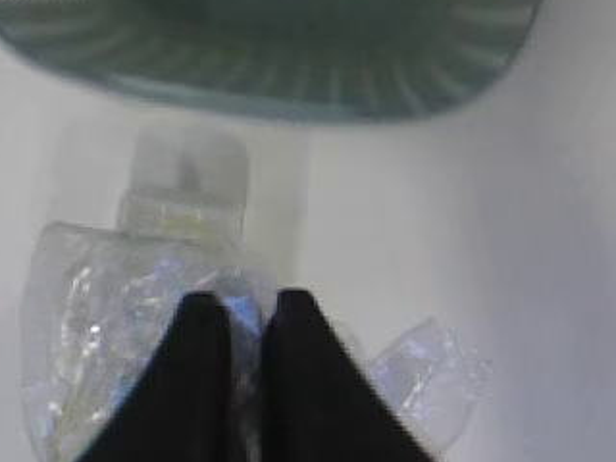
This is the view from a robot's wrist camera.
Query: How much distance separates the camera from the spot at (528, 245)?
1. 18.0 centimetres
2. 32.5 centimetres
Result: 2.
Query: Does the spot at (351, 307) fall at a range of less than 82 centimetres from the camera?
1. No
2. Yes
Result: 2.
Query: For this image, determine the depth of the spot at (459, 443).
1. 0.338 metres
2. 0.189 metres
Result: 1.
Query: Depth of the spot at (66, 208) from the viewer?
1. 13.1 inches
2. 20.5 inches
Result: 1.
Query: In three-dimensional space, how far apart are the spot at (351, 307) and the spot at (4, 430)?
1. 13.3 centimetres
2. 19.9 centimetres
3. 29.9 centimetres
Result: 1.
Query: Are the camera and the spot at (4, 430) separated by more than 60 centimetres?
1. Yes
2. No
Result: 2.
